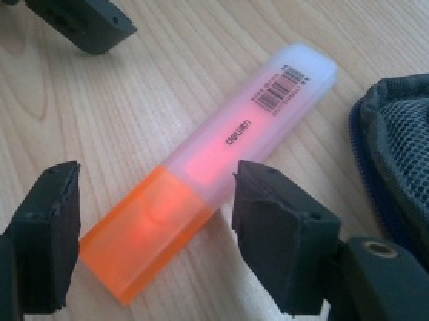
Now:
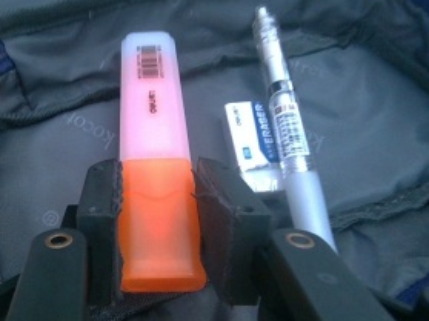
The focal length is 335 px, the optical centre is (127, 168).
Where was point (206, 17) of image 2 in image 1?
out of view
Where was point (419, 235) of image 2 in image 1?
out of view
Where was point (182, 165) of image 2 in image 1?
moved
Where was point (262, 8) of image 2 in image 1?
out of view
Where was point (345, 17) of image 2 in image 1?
out of view
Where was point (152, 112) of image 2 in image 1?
moved
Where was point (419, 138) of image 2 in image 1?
out of view
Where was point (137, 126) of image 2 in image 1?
moved
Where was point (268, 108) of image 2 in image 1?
out of view
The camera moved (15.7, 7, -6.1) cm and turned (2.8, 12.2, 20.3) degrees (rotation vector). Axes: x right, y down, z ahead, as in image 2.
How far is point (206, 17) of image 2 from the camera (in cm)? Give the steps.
In image 1: out of view, so can't triangulate
Estimated depth ≈ 16.8 cm
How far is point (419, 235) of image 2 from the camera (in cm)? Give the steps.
In image 1: out of view, so can't triangulate
Estimated depth ≈ 12.0 cm
